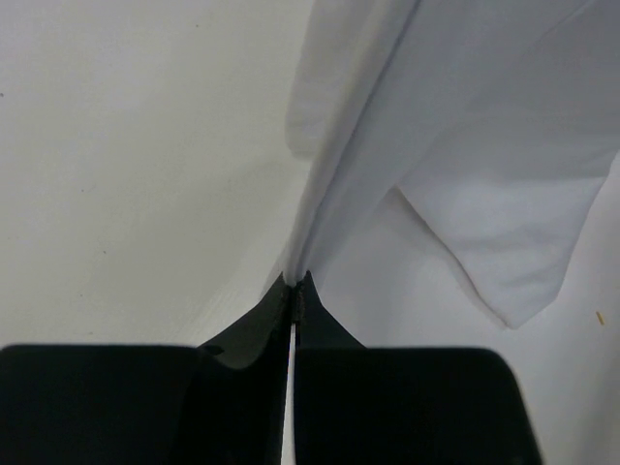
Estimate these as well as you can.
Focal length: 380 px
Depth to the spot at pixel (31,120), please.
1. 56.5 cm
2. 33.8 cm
2

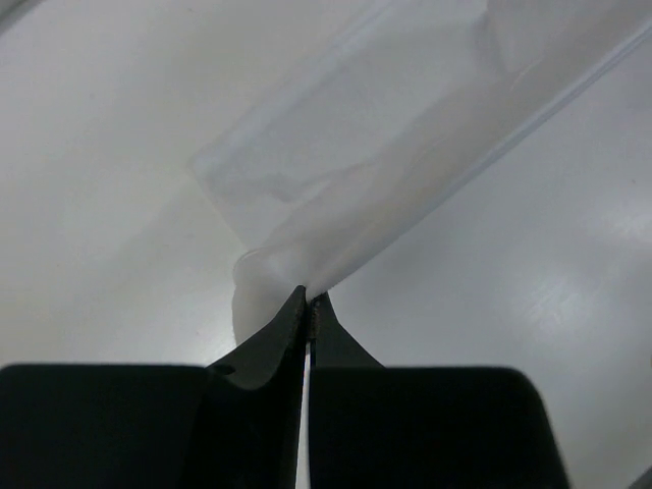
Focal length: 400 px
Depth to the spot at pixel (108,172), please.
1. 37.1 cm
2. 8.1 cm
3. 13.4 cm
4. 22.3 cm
1

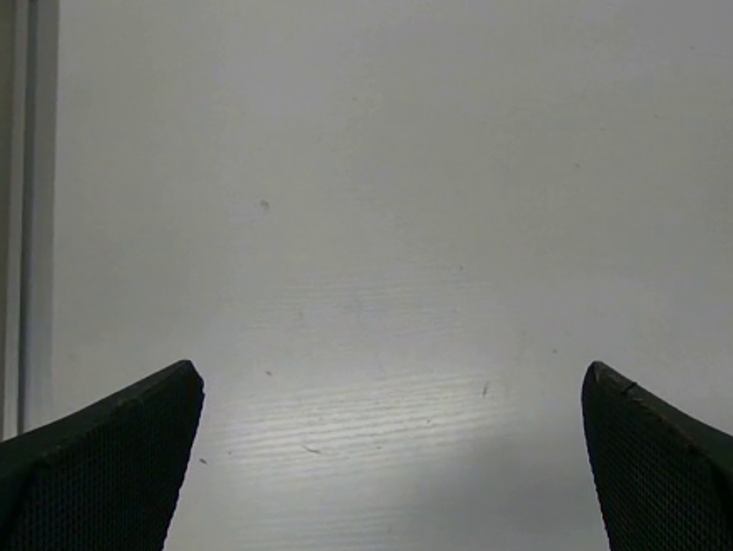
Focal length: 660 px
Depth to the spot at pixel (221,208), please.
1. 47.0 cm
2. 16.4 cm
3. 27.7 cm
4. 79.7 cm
1

